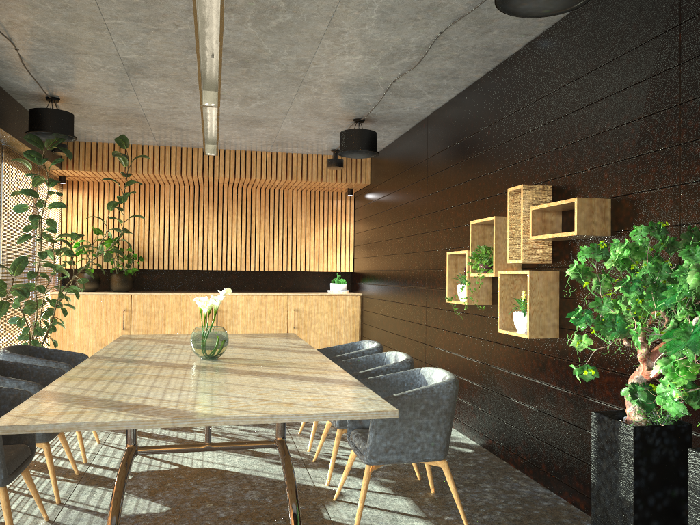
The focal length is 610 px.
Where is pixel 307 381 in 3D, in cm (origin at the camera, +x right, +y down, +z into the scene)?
(-26, 73, 372)

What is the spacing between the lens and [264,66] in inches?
220

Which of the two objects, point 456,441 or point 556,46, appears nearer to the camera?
point 556,46

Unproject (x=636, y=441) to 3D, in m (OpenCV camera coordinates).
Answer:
(1.35, 0.84, 2.86)

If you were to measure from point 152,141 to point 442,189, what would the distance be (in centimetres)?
452

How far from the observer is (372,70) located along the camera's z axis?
5.66 m

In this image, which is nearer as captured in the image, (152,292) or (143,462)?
(143,462)

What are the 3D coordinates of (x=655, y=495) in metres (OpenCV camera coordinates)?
(1.45, 1.11, 2.88)

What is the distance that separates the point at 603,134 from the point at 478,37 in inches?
57.2

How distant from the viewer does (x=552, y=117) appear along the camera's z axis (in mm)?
4549

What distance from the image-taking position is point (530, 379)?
4822mm

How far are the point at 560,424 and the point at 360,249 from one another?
6334 millimetres

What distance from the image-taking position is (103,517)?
154 inches

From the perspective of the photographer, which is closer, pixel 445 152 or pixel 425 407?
pixel 425 407

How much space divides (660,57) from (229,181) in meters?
7.54

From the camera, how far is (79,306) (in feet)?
30.6

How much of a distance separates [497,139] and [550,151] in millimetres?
903

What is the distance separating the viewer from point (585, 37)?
4.16 meters

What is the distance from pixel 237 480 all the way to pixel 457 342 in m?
2.68

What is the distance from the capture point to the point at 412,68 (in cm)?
545

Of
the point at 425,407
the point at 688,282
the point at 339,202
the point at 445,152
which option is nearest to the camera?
the point at 688,282

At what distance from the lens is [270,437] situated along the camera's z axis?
19.3 ft

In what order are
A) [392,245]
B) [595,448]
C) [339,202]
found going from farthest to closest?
[339,202] > [392,245] > [595,448]
